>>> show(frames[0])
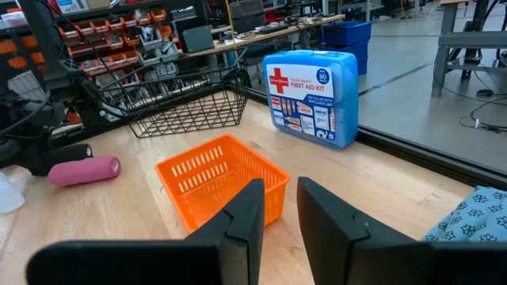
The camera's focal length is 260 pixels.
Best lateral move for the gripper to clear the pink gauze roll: right.
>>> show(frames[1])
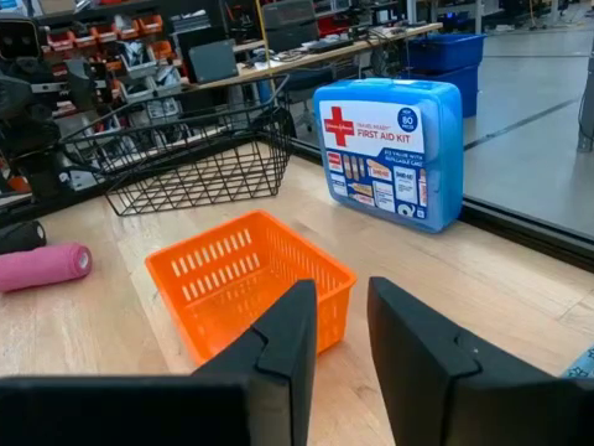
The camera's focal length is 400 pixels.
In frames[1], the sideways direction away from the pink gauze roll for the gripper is right.
